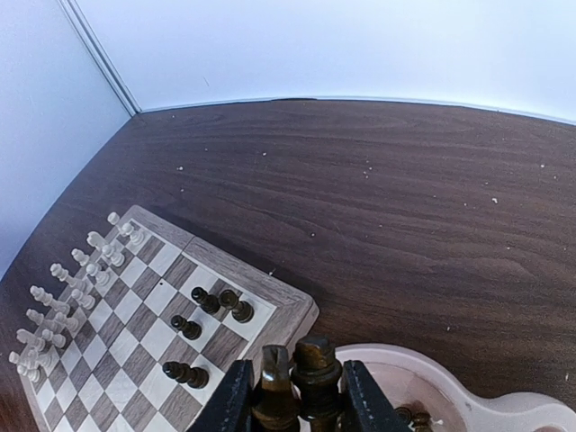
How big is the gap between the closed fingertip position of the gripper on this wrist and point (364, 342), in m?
0.135

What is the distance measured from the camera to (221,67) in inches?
20.23

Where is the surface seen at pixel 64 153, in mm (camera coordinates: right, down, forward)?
(-550, -145, 586)

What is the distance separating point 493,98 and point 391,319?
1.089ft

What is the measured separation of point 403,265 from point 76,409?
33.4cm

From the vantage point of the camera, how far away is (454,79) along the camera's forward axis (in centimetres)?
34.9

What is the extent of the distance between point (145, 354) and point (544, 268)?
1.139ft

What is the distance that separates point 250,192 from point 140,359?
0.218 meters

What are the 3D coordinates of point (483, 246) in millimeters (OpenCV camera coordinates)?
(164, 28, 226)

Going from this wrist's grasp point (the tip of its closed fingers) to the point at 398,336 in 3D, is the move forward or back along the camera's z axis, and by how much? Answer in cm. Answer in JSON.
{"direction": "forward", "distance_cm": 11.3}

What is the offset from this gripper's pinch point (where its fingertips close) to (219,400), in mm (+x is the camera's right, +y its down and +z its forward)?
(-21, -6, -24)

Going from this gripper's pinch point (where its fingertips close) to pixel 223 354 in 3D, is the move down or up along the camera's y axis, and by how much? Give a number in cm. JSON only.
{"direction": "down", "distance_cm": 5.1}

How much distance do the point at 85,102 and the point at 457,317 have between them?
845 millimetres

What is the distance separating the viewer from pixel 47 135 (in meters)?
0.538

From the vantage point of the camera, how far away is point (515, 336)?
0.563 feet

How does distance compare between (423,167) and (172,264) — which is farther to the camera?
(423,167)

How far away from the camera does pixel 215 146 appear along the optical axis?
44.8 centimetres

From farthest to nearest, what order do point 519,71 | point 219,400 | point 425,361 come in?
point 519,71 > point 425,361 > point 219,400

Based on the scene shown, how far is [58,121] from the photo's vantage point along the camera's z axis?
55.7 cm

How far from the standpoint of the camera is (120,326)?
9.81 inches

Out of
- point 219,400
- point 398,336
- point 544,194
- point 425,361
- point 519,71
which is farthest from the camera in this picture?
point 519,71

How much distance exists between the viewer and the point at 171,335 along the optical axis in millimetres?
230

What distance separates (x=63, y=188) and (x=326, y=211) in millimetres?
658

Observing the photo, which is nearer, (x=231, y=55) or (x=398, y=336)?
(x=398, y=336)

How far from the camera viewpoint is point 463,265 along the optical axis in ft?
0.730

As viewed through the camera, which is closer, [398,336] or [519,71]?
[398,336]

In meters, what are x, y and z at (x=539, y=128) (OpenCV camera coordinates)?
(0.312, -0.108, 0.287)
